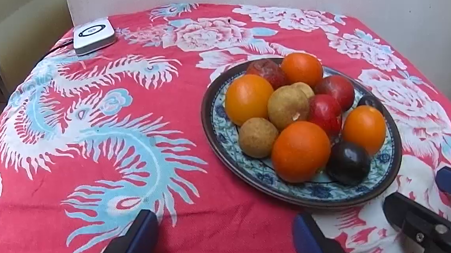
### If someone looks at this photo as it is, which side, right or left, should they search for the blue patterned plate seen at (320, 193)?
Right

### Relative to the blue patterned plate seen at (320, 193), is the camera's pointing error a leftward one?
Yes

